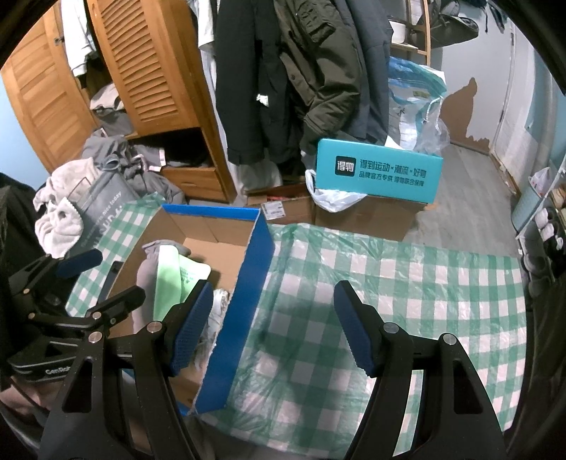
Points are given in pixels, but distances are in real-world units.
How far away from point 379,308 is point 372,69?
494 millimetres

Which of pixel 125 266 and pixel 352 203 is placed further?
pixel 352 203

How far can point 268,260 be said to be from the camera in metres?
0.385

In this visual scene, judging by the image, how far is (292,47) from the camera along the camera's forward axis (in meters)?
0.435

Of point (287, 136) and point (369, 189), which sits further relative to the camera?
point (287, 136)

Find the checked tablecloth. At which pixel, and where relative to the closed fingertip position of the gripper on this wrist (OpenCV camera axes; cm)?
(406,283), offset (23.9, 6.2, 20.5)

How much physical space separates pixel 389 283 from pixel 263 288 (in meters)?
0.224

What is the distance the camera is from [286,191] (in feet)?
2.825

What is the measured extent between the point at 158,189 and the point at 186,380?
2.861 feet

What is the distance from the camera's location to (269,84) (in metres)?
0.496

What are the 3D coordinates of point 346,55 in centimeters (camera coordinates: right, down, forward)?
(15.3, -36.6, 33.5)

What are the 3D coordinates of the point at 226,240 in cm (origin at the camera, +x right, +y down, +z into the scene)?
(-9.5, 2.2, 43.2)

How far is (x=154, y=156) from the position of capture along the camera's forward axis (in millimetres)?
937

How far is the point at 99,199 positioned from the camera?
0.527 m

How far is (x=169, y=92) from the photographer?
0.598 metres

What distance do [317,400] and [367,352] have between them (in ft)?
0.907

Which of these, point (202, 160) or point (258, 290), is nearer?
point (258, 290)

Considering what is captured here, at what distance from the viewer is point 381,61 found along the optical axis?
32.5cm
